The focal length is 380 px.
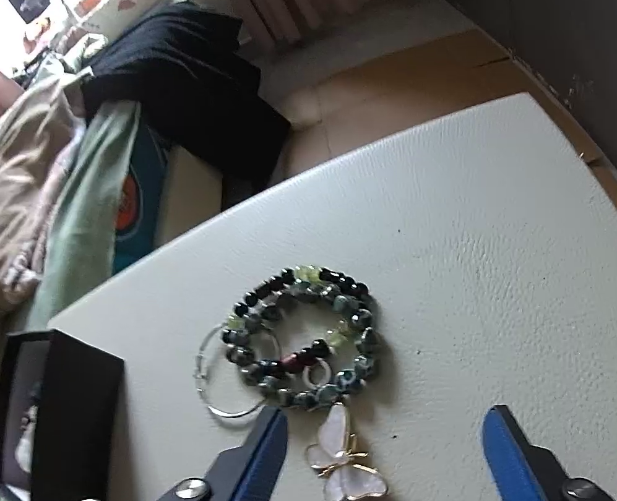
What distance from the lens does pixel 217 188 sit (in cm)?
84.1

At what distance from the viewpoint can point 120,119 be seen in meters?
0.591

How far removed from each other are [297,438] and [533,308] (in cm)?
11.1

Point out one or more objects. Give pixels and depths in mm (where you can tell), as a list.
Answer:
- bracelet (309,343)
- black box (74,430): 178 mm

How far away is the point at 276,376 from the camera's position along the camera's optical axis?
6.37 inches

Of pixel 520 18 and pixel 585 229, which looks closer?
pixel 585 229

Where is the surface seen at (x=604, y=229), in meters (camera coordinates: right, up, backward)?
(0.121, 0.014, -0.125)

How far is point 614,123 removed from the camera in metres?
0.516

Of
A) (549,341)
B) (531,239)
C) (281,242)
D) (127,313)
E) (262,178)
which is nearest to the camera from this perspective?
(549,341)

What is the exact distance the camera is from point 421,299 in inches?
5.98

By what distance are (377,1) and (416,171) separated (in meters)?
1.463

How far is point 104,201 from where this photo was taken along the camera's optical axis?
487mm

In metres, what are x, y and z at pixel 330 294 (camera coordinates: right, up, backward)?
(0.010, -0.019, -0.166)

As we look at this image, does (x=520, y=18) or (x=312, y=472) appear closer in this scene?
(x=312, y=472)

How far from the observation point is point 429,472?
0.378 ft

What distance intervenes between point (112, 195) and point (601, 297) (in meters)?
0.566

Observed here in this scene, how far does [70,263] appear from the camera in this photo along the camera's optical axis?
39.8 centimetres

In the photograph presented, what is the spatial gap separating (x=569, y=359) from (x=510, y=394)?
26 mm
